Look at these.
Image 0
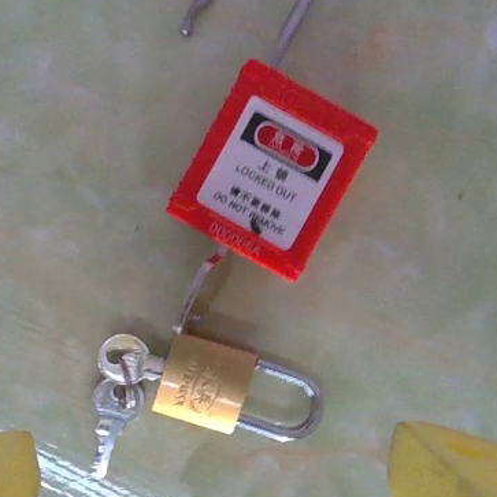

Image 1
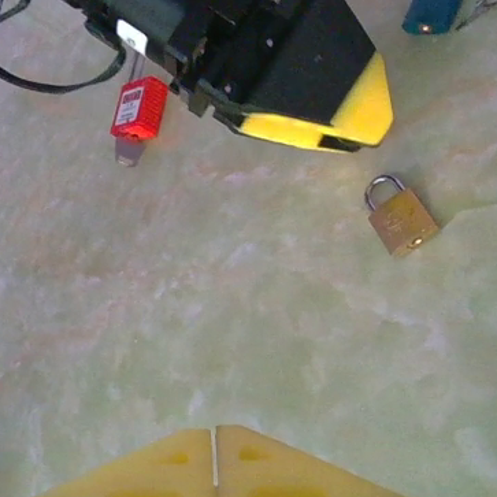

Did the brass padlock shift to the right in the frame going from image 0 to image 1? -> yes
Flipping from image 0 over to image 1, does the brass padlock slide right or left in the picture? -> right
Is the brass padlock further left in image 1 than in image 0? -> no
